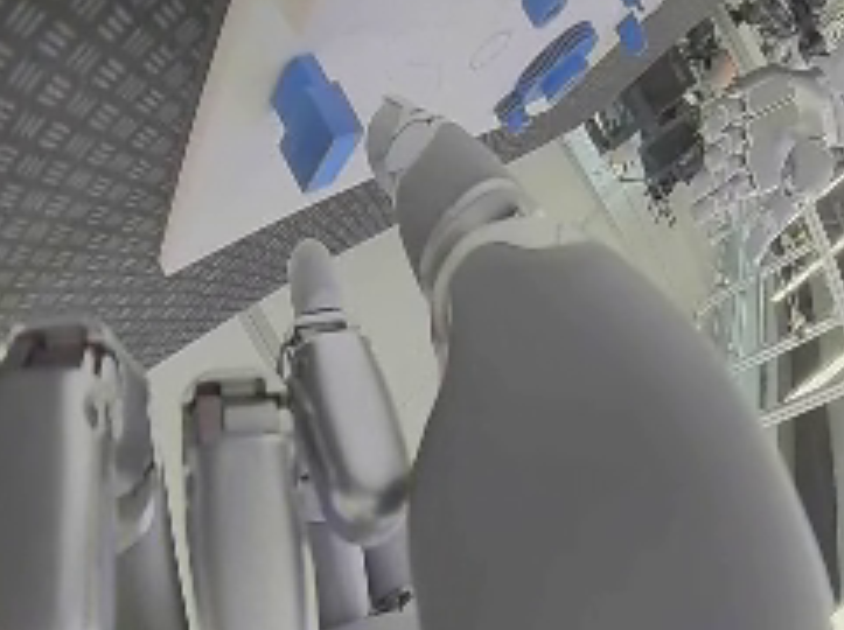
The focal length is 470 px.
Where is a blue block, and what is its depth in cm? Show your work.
Pixel: (323, 127)
Edges: (281, 136), (347, 103)
Apparent span = √((347 − 281)² + (136 − 103)²) = 74 px
Real span ≈ 2.0 cm
Depth = focal length × real span ÷ apparent span = 470 × 2.0 ÷ 74 = 12.7 cm
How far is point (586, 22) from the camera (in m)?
0.270
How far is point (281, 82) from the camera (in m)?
0.122
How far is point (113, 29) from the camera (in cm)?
7.6
